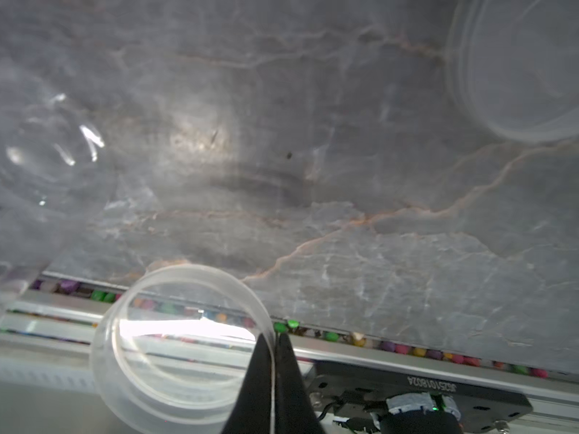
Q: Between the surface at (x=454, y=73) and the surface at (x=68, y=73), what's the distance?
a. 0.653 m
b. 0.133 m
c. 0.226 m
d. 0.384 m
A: b. 0.133 m
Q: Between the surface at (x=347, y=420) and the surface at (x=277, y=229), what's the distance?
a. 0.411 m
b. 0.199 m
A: b. 0.199 m
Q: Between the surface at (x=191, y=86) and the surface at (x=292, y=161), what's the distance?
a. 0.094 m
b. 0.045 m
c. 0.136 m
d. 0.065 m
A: b. 0.045 m
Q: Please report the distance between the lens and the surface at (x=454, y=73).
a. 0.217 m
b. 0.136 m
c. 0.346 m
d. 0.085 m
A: d. 0.085 m
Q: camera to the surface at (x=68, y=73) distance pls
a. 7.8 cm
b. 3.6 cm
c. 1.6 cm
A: a. 7.8 cm
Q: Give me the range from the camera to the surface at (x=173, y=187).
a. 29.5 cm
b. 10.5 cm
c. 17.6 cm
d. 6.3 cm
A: b. 10.5 cm
